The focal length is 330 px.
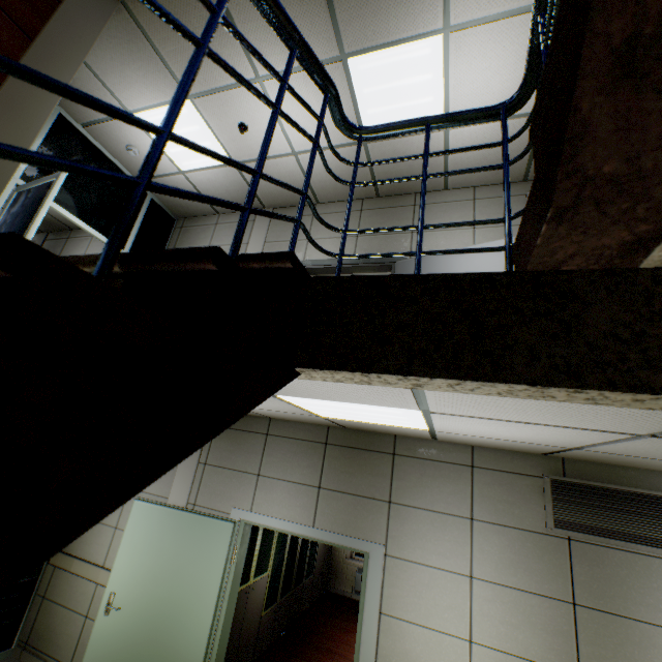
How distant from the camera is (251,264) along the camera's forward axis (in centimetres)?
96

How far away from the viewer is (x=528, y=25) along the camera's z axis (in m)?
2.95

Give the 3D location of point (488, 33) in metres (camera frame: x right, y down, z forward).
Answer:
(1.45, -2.74, 3.05)

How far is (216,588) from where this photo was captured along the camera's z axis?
3674mm

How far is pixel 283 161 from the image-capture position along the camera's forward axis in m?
4.79

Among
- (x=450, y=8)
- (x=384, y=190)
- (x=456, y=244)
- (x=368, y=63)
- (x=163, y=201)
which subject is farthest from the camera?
(x=163, y=201)

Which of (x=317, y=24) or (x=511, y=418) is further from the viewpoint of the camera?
(x=317, y=24)

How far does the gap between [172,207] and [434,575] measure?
6.83 metres

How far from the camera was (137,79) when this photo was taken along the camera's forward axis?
13.0 ft

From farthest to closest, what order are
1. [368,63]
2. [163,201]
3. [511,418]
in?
[163,201] > [368,63] > [511,418]

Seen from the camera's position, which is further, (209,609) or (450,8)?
(209,609)

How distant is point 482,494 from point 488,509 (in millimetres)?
133

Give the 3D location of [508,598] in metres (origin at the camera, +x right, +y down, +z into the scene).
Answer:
(1.60, 2.41, 2.98)

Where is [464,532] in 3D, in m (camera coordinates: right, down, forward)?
(1.32, 1.98, 3.26)

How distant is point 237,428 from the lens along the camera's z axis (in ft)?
14.6

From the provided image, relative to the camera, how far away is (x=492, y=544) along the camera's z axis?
124 inches

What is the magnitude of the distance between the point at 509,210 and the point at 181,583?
15.8 ft

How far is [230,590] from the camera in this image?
372 centimetres

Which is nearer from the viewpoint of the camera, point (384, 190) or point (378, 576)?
point (378, 576)

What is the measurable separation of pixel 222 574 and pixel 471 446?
3104 millimetres

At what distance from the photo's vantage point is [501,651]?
2.87 m

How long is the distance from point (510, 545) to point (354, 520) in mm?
1515

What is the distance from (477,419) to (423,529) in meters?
2.16
